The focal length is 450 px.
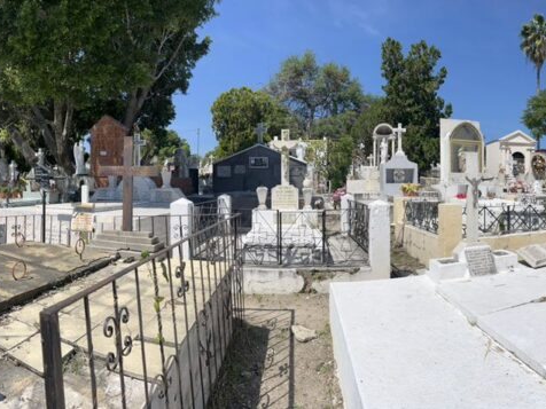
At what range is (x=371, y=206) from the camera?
760cm

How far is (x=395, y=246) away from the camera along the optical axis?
1133 cm

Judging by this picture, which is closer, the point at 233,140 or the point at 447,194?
the point at 447,194

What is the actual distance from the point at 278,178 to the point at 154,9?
1045 cm

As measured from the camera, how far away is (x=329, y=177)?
28664 millimetres

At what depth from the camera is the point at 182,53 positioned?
23917 millimetres

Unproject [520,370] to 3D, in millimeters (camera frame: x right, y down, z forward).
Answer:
(1769, 1192, 3057)

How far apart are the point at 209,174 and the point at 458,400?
35339mm

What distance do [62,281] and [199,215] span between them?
13.3 ft

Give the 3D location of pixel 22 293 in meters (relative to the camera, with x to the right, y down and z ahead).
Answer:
(-1.92, 0.69, 3.69)

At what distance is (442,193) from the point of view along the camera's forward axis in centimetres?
1554

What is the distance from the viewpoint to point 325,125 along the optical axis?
4749 cm

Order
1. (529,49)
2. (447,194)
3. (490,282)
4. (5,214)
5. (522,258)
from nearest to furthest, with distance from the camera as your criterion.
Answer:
(490,282), (522,258), (5,214), (447,194), (529,49)

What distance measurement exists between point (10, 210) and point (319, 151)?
815 inches

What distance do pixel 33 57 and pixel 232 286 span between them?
1376 cm

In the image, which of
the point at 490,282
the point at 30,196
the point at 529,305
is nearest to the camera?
the point at 529,305

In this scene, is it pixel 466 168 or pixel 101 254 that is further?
pixel 466 168

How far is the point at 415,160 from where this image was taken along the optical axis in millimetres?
32375

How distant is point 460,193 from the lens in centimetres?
1384

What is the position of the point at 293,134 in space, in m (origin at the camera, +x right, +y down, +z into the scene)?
(2.21, -7.36, 47.33)

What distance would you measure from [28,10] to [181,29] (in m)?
7.43

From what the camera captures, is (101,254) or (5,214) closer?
(101,254)

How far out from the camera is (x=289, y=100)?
2020 inches
